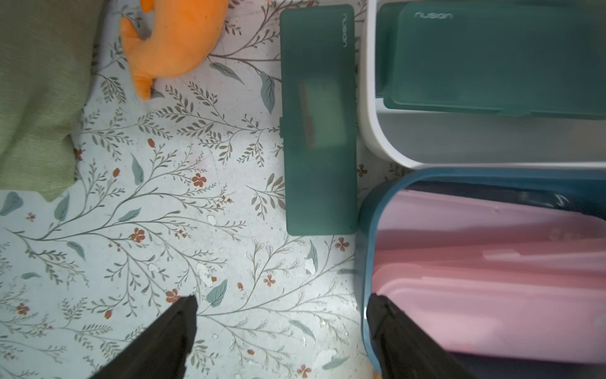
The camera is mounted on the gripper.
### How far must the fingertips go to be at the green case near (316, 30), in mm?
210 millimeters

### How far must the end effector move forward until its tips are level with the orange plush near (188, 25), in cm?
15.3 centimeters

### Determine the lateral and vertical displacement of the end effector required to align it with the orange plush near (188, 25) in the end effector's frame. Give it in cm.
Left: 8.3 centimeters and up: 12.1 centimeters

